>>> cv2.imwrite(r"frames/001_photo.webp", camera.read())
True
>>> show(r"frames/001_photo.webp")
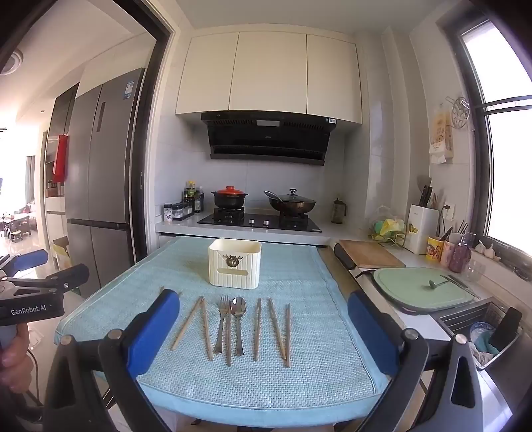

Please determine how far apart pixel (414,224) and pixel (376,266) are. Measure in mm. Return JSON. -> {"value_mm": 463}
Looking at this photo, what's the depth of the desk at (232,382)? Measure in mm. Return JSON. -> {"value_mm": 289}
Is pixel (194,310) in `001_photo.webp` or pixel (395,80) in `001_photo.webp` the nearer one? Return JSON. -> {"value": "pixel (194,310) in `001_photo.webp`"}
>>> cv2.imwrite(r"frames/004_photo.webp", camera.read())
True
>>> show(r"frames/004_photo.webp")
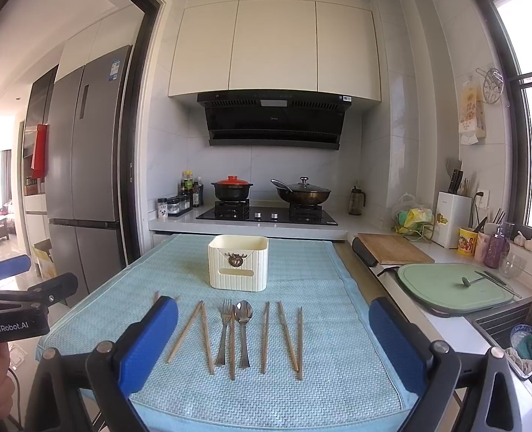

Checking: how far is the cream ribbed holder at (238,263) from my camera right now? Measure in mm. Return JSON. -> {"value_mm": 605}
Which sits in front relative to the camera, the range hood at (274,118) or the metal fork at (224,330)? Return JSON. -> {"value": "metal fork"}
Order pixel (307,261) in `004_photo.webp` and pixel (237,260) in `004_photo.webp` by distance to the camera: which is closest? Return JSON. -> {"value": "pixel (237,260) in `004_photo.webp`"}
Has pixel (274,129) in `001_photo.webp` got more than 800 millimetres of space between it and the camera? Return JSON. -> {"value": true}
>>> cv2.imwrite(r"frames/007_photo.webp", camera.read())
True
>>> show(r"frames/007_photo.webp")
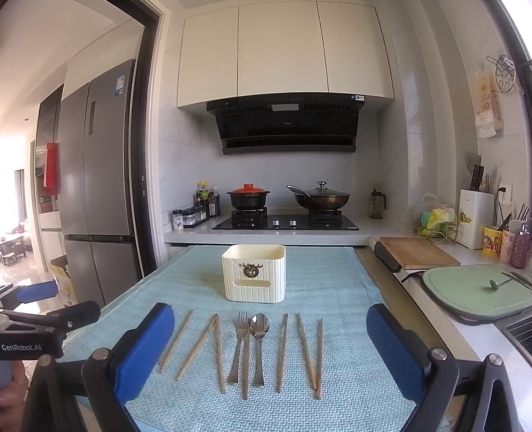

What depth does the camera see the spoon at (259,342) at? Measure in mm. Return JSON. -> {"value_mm": 426}
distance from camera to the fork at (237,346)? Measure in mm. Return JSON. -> {"value_mm": 411}
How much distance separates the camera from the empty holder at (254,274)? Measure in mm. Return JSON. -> {"value_mm": 573}
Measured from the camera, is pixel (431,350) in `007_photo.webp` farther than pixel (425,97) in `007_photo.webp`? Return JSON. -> {"value": false}
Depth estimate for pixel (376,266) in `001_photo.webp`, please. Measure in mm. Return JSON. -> {"value_mm": 655}
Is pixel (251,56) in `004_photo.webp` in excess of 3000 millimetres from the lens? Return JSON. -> {"value": false}
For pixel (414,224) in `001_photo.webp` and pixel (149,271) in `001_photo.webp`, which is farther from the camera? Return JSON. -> {"value": "pixel (414,224) in `001_photo.webp`"}
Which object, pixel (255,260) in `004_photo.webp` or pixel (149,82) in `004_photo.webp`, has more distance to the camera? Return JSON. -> {"value": "pixel (149,82) in `004_photo.webp`"}
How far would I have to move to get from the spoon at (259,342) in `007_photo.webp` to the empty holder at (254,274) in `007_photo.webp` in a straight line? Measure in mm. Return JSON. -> {"value_mm": 186}
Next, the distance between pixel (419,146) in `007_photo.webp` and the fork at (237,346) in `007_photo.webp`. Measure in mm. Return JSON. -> {"value_mm": 1178}
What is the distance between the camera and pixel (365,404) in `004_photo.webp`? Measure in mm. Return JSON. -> {"value_mm": 249}
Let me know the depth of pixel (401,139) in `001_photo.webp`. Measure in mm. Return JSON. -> {"value_mm": 933}
